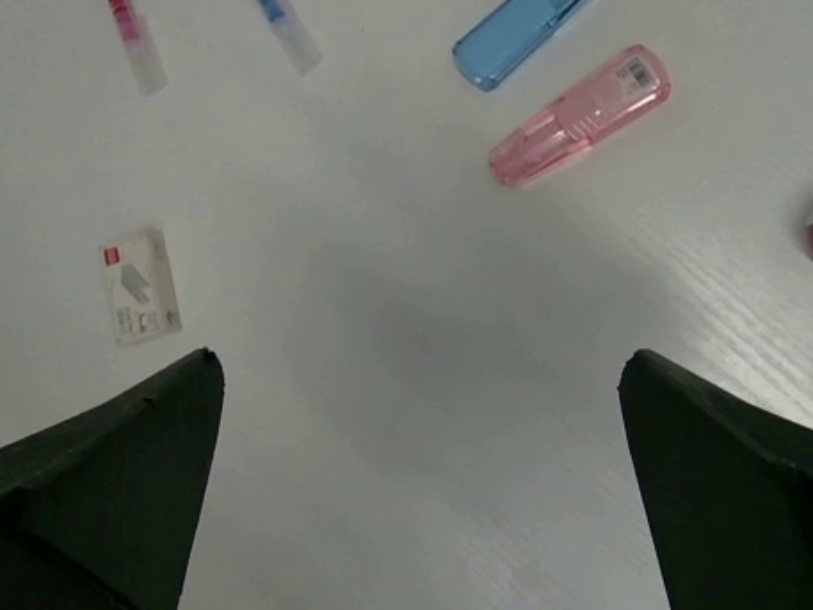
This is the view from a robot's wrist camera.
**Suppose someone exchanges the positions of the pink highlighter @ (628, 86) and the red pen @ (139, 47); where would the pink highlighter @ (628, 86) sit relative to the red pen @ (139, 47) in the photo, right or left?**
left

**Hit the red pen @ (139, 47) sideways toward the nearest side edge of the frame. Which way is that, right or left?**
left

**If you listed the objects in the order a Hebrew reader scans a line, which comes first, the blue pen @ (285, 24) or the pink highlighter @ (628, 86)?**
the pink highlighter

